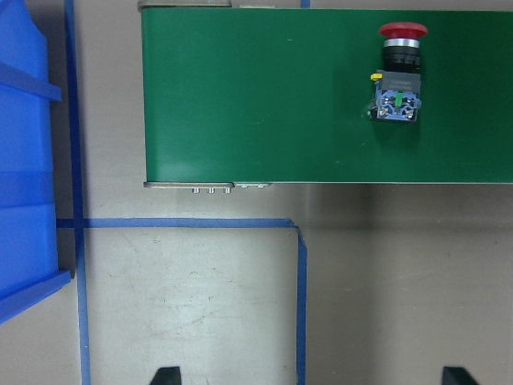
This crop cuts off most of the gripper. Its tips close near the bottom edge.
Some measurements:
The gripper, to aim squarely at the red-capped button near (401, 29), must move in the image up.
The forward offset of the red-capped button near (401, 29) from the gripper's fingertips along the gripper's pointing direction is 230 mm.
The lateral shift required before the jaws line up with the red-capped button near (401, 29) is 88 mm right.
